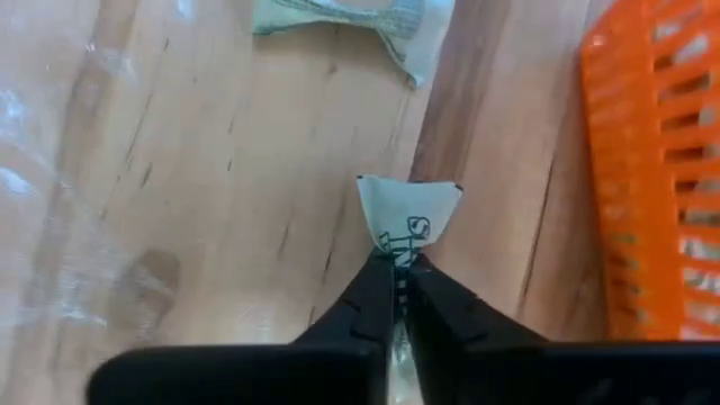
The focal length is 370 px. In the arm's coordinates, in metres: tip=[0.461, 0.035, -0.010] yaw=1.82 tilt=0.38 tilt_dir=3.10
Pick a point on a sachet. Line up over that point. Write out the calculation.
Sachet: pixel (398, 250)
Spot straight below the gripper: (397, 266)
Offset right in the image ~ -0.002 m
Offset up in the image ~ 0.006 m
Image right, in the arm's axes = (cos(yaw), sin(yaw)) = (cos(1.82), sin(1.82)) = (-0.247, 0.969)
Image up, in the arm's axes = (-sin(yaw), cos(yaw)) = (-0.969, -0.247)
Move = offset right * image right + offset up * image up = -0.002 * (-0.247, 0.969) + 0.006 * (-0.969, -0.247) = (-0.005, -0.003) m
Target = tip + move = (0.461, 0.035) + (-0.005, -0.003) = (0.456, 0.032) m
Length of the move = sqrt((-0.005)**2 + (-0.003)**2) = 0.006 m
Lined up before the move (within 0.02 m)? 0.006 < 0.02, so yes
